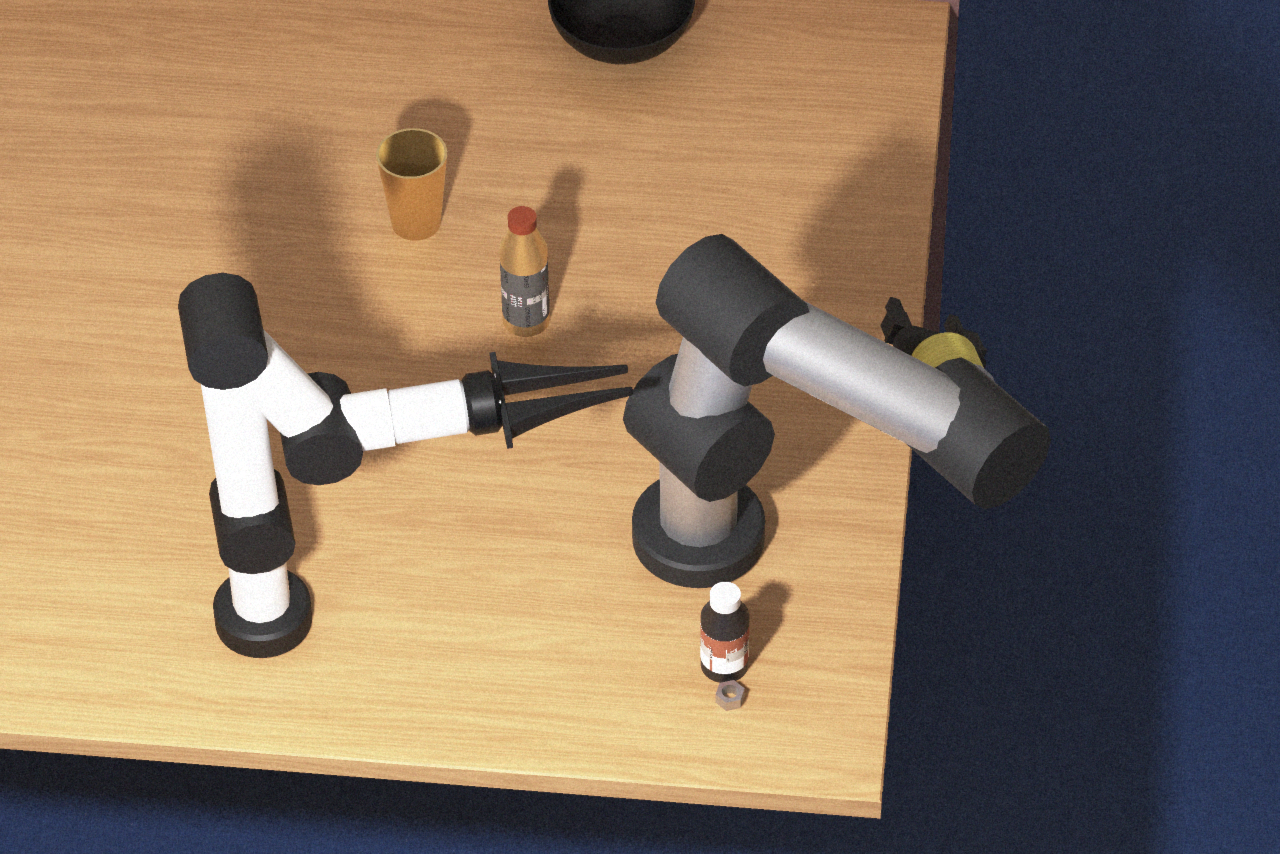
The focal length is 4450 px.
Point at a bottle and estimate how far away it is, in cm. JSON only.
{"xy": [524, 275], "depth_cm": 465.2}
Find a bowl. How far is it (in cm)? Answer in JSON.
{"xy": [621, 27], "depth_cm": 503.0}
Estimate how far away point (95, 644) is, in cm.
445.2
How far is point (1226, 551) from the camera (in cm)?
534.6
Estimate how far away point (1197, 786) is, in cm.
511.5
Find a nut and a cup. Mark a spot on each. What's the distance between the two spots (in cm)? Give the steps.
Nut: pixel (727, 689), depth ≈ 439.8 cm
Cup: pixel (413, 181), depth ≈ 473.4 cm
Gap across the image ≈ 61.5 cm
Depth gap = 473.4 − 439.8 = 33.6 cm
Straight-line distance = √(gap across the image² + depth gap²) = √(61.5² + 33.6²) = 70.1 cm
